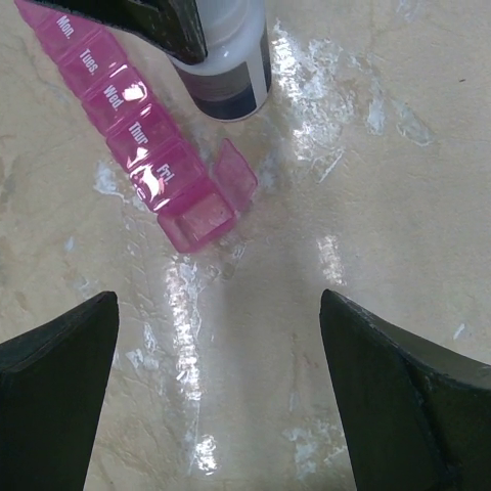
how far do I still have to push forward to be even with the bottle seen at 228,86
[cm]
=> 10.6 centimeters
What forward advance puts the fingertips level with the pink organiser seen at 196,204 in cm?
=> 8.2 centimeters
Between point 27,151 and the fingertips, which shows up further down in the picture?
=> the fingertips
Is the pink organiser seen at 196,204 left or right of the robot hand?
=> left
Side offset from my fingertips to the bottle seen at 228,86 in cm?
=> right: 0.5 centimeters
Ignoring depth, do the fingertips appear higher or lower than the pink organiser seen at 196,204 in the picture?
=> lower
